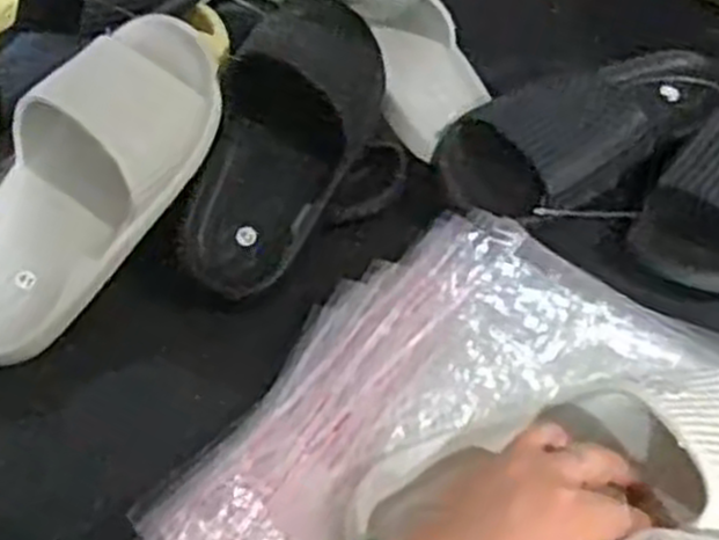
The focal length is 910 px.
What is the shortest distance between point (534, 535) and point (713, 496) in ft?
0.289

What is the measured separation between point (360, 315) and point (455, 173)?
16.4 centimetres

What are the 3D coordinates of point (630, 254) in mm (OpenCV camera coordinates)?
(181, -10, 648)

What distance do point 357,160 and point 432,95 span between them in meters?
0.108

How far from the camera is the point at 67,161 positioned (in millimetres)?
592

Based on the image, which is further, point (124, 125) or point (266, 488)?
point (124, 125)

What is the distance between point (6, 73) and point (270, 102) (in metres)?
0.195

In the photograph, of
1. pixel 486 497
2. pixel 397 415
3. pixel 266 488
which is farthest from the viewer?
pixel 397 415

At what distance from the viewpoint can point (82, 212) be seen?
23.24 inches

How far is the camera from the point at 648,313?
0.551 meters

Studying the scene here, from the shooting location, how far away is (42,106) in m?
0.588

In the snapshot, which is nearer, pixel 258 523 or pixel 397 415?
pixel 258 523

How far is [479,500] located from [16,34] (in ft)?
1.678

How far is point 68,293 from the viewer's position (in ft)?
1.912

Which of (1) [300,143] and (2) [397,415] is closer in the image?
(2) [397,415]

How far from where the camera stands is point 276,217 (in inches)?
25.07

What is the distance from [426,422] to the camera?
51.5 centimetres

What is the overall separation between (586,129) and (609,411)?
26.7 centimetres

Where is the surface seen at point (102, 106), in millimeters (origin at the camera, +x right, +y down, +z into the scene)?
(-176, -111, 609)

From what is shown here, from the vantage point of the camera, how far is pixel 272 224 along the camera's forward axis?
63.6 cm

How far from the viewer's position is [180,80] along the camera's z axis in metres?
0.642

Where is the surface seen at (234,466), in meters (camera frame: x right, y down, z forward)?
(-0.066, 0.102, 0.464)

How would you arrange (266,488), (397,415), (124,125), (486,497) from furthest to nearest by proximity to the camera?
1. (124,125)
2. (397,415)
3. (266,488)
4. (486,497)
